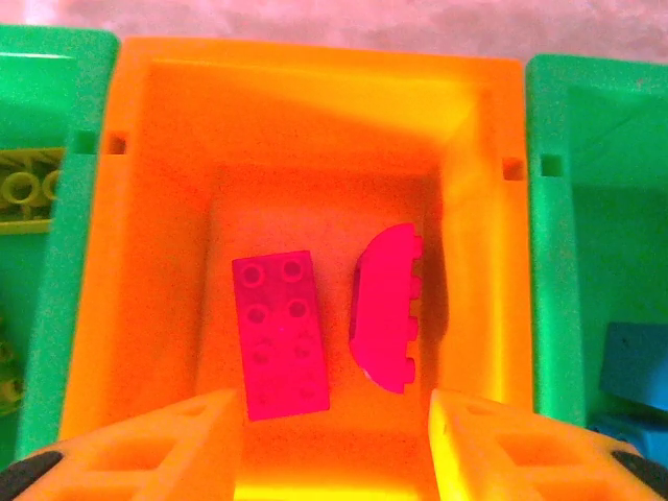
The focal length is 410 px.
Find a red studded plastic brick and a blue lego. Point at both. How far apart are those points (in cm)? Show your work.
Red studded plastic brick: pixel (275, 286), depth: about 16.5 cm
Blue lego: pixel (634, 375), depth: about 16.6 cm
Offset across the image: about 15.1 cm
Depth offset = 16.6 - 16.5 = 0.1 cm
Distance = sqrt(offset across the image^2 + depth offset^2) = sqrt(15.1^2 + 0.1^2) = 15.1 cm
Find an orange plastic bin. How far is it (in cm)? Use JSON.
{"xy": [246, 148], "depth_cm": 17.0}
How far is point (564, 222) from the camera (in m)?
0.112
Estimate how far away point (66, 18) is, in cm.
20.2
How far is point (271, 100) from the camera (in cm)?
13.4
